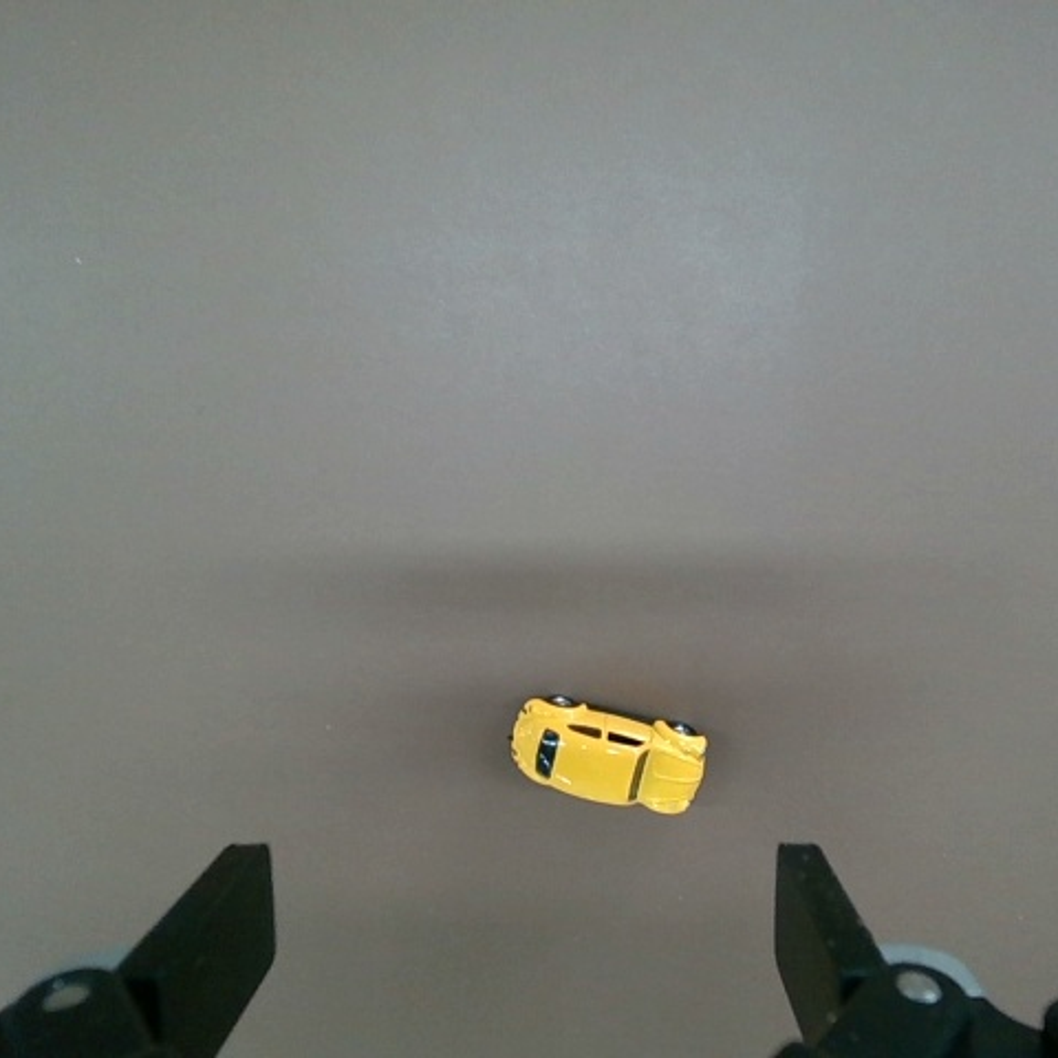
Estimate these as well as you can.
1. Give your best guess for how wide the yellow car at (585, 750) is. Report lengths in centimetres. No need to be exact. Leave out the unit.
5
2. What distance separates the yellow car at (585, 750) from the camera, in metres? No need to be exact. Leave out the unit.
0.44
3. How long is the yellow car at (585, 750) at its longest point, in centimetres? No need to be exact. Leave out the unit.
10
